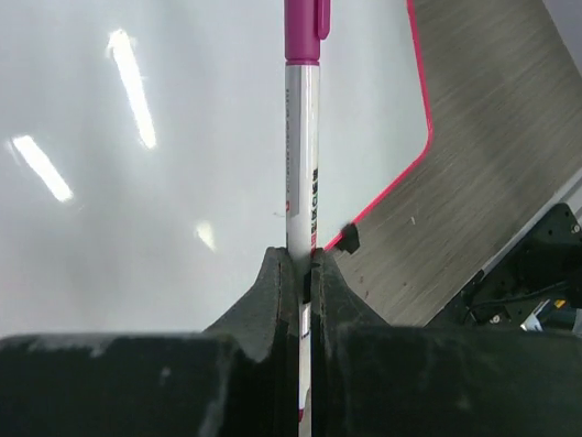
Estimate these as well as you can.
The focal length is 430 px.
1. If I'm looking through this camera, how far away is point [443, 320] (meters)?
0.454
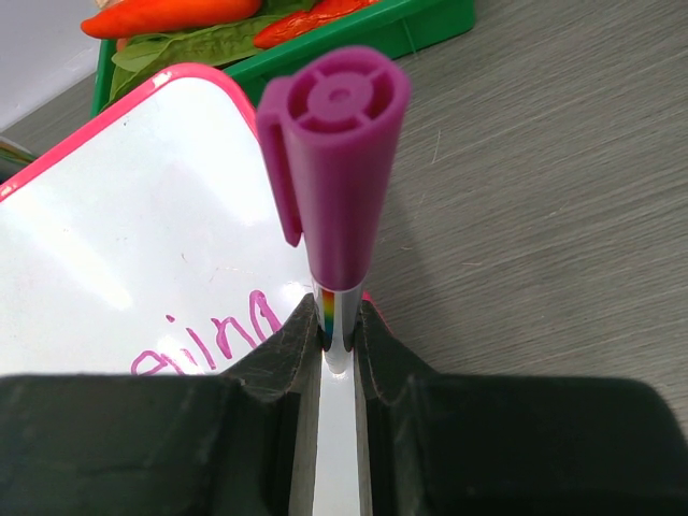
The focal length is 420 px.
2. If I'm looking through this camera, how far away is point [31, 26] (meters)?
0.505
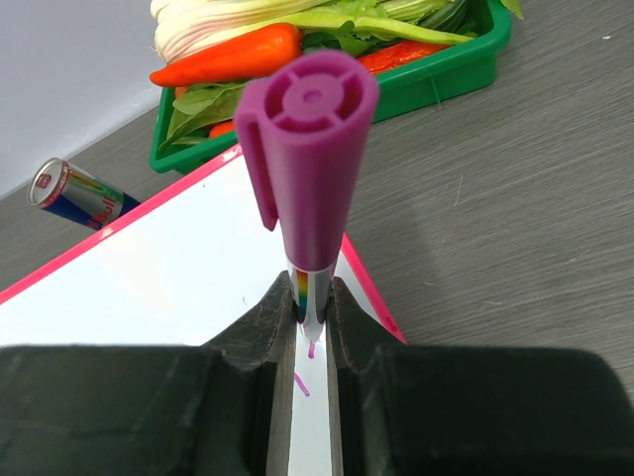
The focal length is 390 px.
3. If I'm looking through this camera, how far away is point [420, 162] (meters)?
0.341
